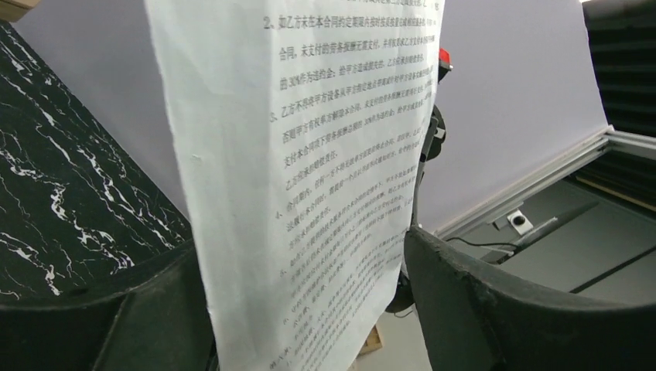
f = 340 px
From the lens, point <543, 263> is about 3318 mm away.
Point <183, 275> and point <577, 306> are 92 mm apart.
The range from the camera to point <183, 275> is 97 mm.
Point <534, 143> appears at a camera distance of 787 mm.
From the look of it, point <577, 306> is 52 mm from the camera.
Point <84, 98> has a depth from the camera of 708 mm.
Point <455, 74> sits 720 mm from the camera.
